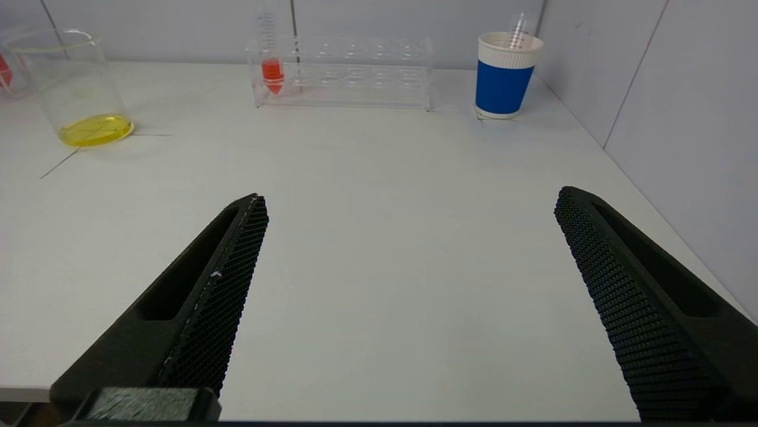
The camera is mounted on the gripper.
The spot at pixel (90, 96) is 5.1 centimeters above the tabletop.
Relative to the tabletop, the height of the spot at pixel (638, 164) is 1.8 centimeters.
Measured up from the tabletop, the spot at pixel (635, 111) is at 5.8 centimeters.
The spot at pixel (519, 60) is 7.7 centimeters above the tabletop.
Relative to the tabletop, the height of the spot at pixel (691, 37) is 13.5 centimeters.
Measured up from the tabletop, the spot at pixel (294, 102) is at 0.0 centimeters.
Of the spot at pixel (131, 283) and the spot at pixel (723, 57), the spot at pixel (131, 283) is lower.
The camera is 21.2 centimeters above the tabletop.
